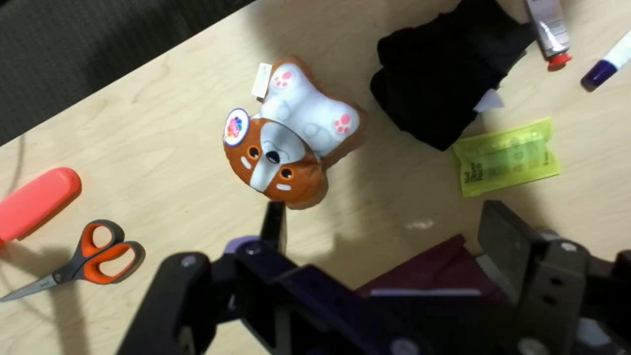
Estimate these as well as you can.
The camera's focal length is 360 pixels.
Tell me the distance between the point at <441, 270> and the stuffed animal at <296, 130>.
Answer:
21.3 cm
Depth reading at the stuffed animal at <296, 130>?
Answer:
32.8 cm
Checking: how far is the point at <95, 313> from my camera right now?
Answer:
46.0 cm
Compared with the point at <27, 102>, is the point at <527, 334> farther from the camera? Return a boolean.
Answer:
false
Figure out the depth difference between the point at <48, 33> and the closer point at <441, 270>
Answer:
80.1 cm
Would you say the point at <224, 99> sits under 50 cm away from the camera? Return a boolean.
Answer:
true
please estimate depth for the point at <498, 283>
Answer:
38.8 cm
